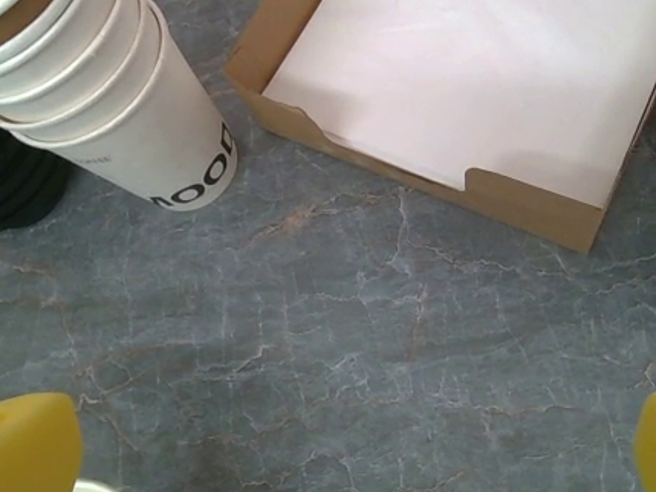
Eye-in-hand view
In this picture, how far from the camera is the surface at x=525, y=320? Measure in centimetres. A rough figure will do. Answer in a sentence.
The surface at x=525, y=320 has a depth from the camera of 29 cm.
Depth ordering question: the surface at x=81, y=61 in front of the surface at x=170, y=23 relative to the camera?
yes
How distant is the surface at x=214, y=425 from the surface at x=25, y=136? Measure in centimetres. A rough figure will do. Answer in a sentence.
A straight line from the surface at x=25, y=136 to the surface at x=214, y=425 would be 17 cm long.
Quick check: how far is the surface at x=87, y=202 from the surface at x=170, y=23? Measure in centimetres. A rough figure will do. Answer in a sentence.
Taking depth into account, the surface at x=87, y=202 and the surface at x=170, y=23 are 14 cm apart.
Which is nearest the camera out of the surface at x=25, y=136 and the surface at x=214, y=425? Answer in a sentence.
Depth-wise, of the surface at x=25, y=136 and the surface at x=214, y=425, the nearer is the surface at x=25, y=136.
